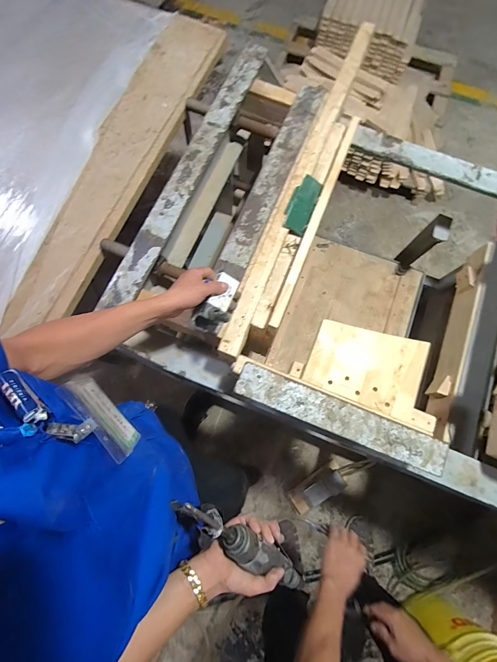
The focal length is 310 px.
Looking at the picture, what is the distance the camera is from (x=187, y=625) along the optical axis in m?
1.152

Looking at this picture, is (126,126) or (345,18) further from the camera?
(345,18)

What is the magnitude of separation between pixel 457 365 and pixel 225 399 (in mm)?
829

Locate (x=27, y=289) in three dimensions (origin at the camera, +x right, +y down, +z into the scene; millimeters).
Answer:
(-496, -92, 685)

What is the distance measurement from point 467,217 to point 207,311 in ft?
5.644

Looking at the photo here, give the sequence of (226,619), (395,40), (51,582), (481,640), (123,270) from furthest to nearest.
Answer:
(395,40), (226,619), (481,640), (123,270), (51,582)

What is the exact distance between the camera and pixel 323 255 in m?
1.303

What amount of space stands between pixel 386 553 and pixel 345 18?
2.480 m

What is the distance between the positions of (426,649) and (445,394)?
554mm

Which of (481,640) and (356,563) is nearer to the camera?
(356,563)

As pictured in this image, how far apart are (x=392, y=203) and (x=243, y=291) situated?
139.7 cm

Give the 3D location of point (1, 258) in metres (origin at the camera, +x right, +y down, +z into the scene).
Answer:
(-0.581, -0.172, 0.721)

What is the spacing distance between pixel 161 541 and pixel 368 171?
1673 mm

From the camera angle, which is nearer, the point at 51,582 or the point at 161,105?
the point at 51,582

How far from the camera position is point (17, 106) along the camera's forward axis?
0.835 metres

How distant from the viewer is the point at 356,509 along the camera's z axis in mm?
1246

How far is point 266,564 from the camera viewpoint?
1.473 feet

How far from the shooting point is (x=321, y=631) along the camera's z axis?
0.531 meters

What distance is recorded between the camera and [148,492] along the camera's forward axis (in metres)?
0.375

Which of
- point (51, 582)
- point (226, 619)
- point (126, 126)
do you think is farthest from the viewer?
point (226, 619)

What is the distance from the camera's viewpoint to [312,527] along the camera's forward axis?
123.1cm

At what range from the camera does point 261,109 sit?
0.813m

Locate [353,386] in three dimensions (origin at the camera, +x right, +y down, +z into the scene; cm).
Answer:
(20.3, 10.7, 59.2)
